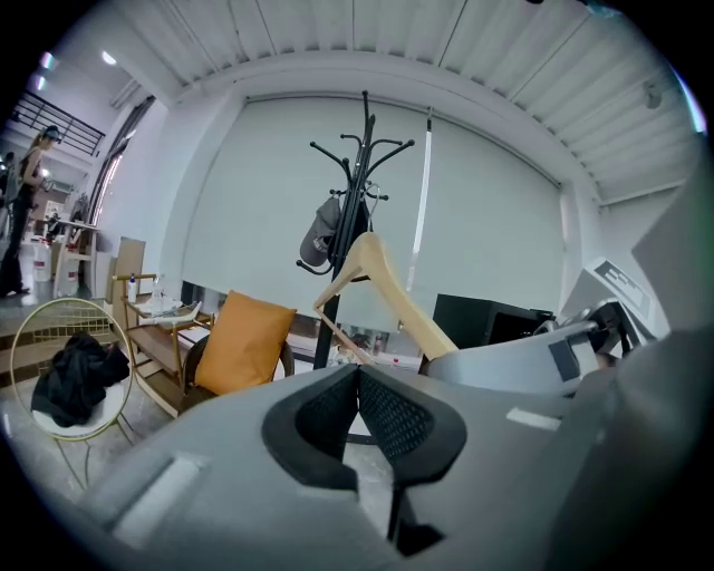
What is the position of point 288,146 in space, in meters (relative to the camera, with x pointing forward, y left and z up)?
(1.037, 0.522, 1.057)

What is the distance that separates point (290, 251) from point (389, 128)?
1229mm

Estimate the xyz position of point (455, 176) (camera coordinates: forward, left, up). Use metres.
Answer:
(1.046, -0.757, 0.813)

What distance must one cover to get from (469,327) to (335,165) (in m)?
1.246

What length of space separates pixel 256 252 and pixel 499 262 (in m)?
1.772

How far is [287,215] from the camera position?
1.035m

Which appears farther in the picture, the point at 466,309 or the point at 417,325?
the point at 466,309

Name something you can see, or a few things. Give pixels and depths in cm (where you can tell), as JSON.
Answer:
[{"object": "hanger", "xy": [384, 287]}, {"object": "stand", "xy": [360, 167], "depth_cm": 54.3}]

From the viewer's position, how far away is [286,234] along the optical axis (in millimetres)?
1035

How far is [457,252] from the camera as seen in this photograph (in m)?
1.046

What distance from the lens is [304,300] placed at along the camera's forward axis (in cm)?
103.7

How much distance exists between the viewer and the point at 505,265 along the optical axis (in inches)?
41.77

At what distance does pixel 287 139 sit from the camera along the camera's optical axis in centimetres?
103.6

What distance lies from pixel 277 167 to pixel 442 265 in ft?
4.499

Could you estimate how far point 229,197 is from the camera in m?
1.026

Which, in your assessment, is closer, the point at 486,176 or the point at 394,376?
the point at 394,376

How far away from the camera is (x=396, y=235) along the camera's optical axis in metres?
1.036

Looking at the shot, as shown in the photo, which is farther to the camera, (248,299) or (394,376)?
(248,299)
